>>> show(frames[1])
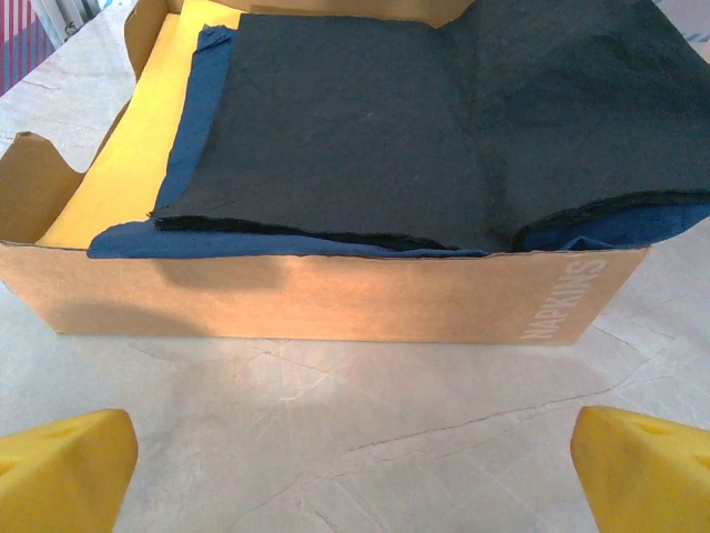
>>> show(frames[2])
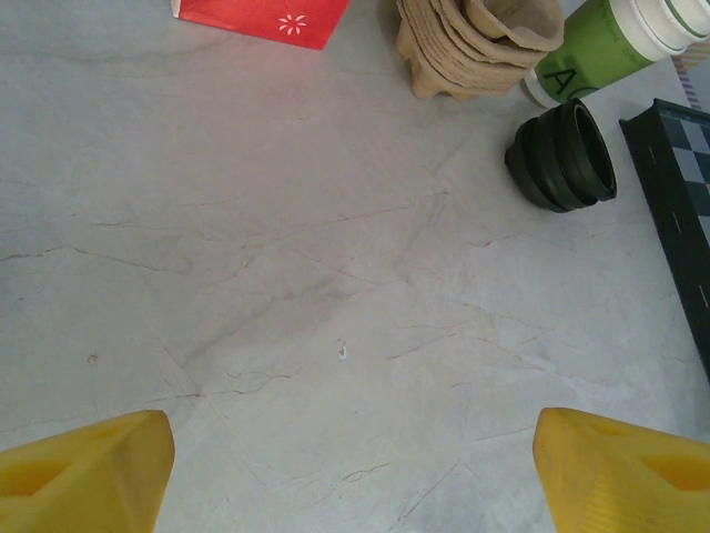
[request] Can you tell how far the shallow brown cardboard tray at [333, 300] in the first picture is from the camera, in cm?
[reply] Approximately 14.4 cm.
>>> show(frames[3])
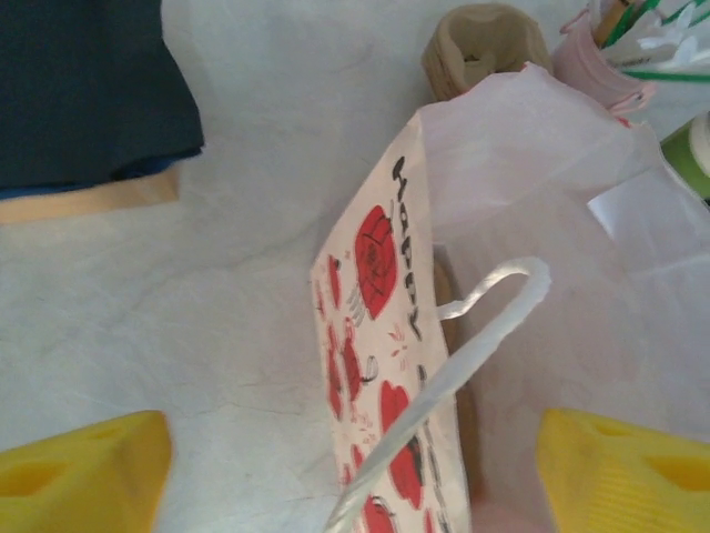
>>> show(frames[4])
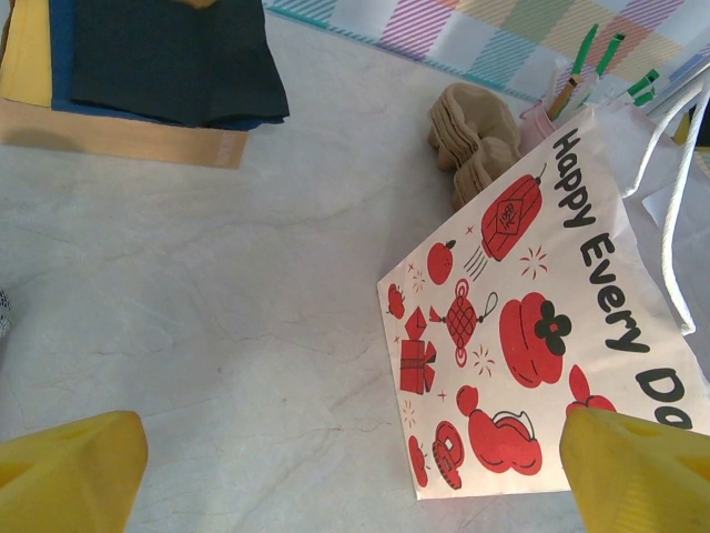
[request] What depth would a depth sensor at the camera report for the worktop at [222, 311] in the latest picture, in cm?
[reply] 38.6 cm, roughly.
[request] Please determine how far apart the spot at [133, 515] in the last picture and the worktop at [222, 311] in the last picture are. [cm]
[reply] Looks like 16.3 cm.
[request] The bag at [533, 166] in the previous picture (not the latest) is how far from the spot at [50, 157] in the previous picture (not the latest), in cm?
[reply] That's roughly 34.3 cm.
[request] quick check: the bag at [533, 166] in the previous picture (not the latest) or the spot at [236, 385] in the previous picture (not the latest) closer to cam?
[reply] The bag at [533, 166] in the previous picture (not the latest) is in front.
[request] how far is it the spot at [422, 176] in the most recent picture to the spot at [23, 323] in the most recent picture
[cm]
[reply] I'd say 45.6 cm.
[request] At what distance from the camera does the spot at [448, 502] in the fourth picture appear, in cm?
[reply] About 38.9 cm.
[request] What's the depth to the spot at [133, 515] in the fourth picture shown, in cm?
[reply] About 29.5 cm from the camera.
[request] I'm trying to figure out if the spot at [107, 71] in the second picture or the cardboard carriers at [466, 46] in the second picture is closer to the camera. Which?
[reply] the spot at [107, 71] in the second picture
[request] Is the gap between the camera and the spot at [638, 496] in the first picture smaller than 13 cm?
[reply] yes
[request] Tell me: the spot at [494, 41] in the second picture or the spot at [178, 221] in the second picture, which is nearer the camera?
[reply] The spot at [178, 221] in the second picture.
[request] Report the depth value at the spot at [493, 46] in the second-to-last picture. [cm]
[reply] About 42.2 cm.
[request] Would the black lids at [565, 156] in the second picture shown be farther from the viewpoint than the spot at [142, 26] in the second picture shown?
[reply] yes
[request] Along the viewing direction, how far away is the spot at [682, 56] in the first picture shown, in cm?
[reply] About 14.8 cm from the camera.
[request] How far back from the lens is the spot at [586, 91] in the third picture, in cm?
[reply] Depth: 40.3 cm.
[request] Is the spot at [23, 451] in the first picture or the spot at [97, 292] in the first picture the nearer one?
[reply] The spot at [23, 451] in the first picture, it seems.
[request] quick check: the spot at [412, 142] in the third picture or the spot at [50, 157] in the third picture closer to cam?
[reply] That's the spot at [412, 142] in the third picture.
